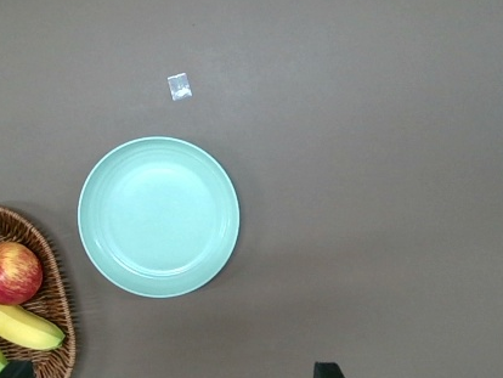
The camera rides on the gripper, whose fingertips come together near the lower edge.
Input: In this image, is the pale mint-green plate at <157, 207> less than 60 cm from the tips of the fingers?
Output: Yes.
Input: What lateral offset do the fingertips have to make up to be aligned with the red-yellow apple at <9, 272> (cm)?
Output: Left 22 cm.
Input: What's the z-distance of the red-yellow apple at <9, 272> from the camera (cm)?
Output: 55 cm.
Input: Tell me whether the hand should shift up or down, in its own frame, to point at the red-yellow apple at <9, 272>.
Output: Down.
